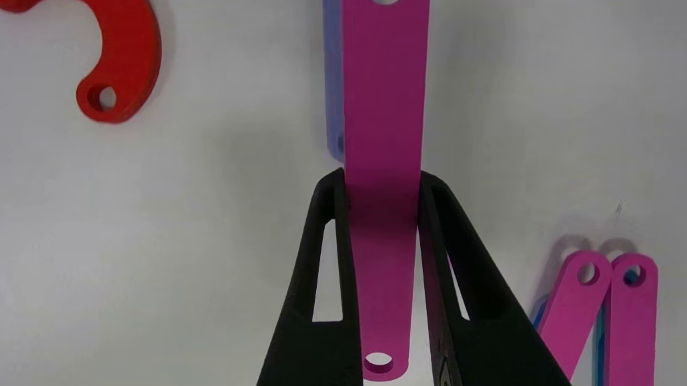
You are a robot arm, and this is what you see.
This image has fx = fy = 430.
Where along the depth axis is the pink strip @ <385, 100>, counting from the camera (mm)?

Around 112 millimetres.

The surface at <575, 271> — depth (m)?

Around 0.167 metres.

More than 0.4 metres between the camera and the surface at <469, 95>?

No.

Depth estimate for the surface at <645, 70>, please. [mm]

Around 171 millimetres.

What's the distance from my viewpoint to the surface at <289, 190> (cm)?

Around 17.1 centimetres.

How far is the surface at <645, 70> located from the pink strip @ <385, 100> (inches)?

Around 5.1 inches.

